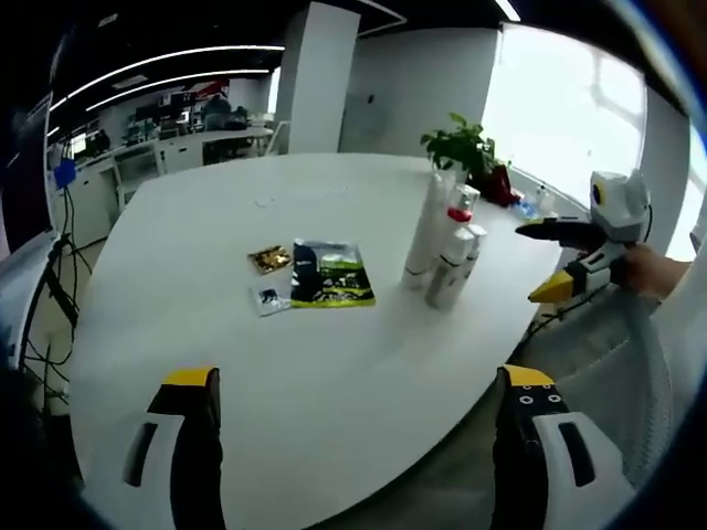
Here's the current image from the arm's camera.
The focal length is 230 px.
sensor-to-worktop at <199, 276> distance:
12.2 in.
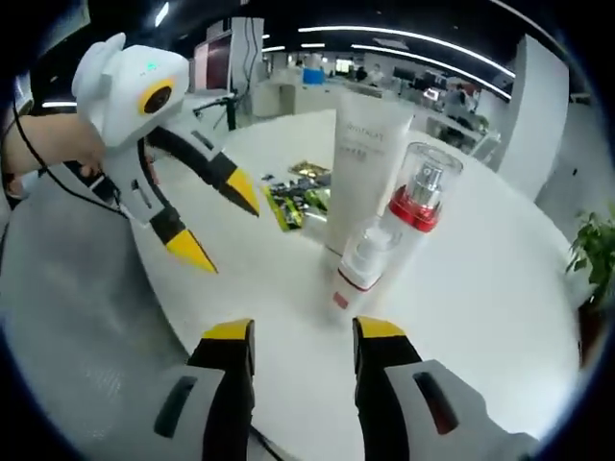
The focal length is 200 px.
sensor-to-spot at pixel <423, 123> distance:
67.6 in.
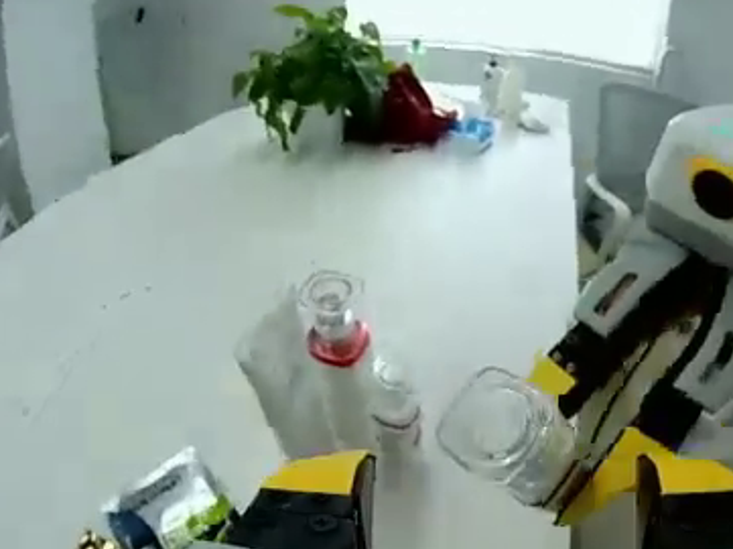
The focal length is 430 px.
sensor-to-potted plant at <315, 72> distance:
33.6 in.
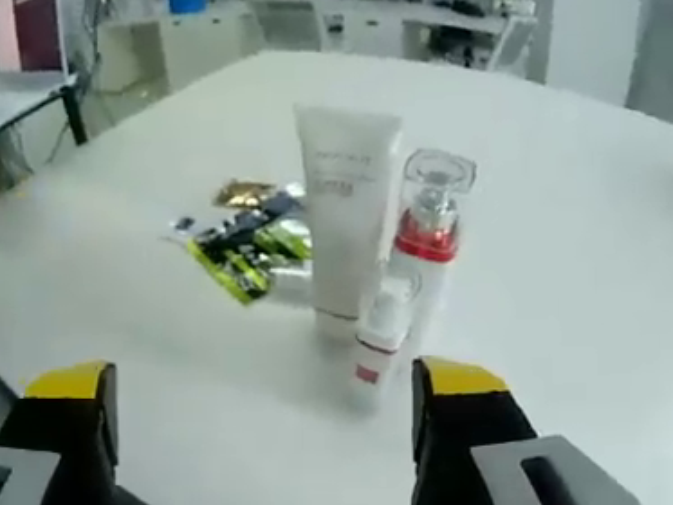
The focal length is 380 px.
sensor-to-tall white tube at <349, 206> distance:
9.1 in.
